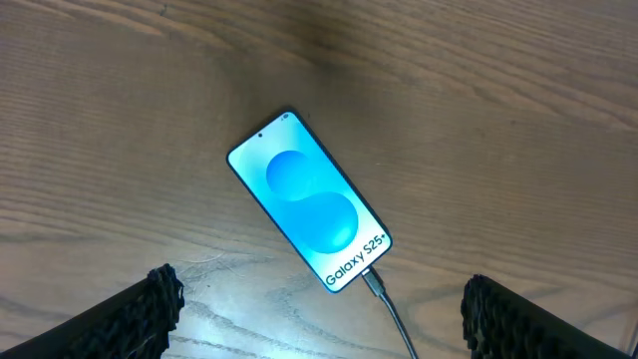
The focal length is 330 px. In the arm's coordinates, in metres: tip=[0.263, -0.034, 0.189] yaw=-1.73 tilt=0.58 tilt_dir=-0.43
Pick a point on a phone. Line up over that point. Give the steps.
Phone: pixel (284, 166)
Going straight down, the gripper lands at: (281, 238)
Error right in the image ≈ 0.000 m
Error up in the image ≈ 0.063 m
Image right, in the arm's axes = (cos(yaw), sin(yaw)) = (cos(-1.73), sin(-1.73)) = (-0.159, -0.987)
Image up, in the arm's axes = (-sin(yaw), cos(yaw)) = (0.987, -0.159)
Move = error right · image right + error up · image up = 0.000 · (-0.159, -0.987) + 0.063 · (0.987, -0.159) = (0.062, -0.010) m
New position = tip + move = (0.263, -0.034) + (0.062, -0.010) = (0.325, -0.044) m
Length of the move = √(0.062² + (-0.010)²) = 0.063 m
Lined up before the move (within 0.02 m)? 0.063 ≥ 0.02, so no
